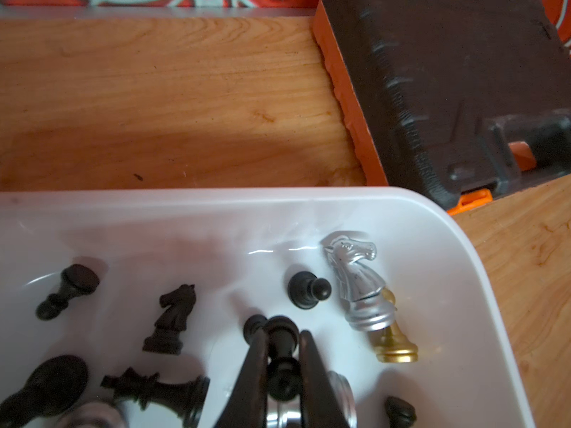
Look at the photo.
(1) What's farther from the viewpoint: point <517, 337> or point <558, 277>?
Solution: point <558, 277>
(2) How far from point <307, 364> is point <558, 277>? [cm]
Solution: 31.0
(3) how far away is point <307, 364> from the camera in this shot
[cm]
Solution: 7.6
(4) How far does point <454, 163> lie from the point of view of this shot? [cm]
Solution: 14.7
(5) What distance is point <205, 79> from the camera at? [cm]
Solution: 17.0
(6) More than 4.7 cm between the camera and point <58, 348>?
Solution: Yes.
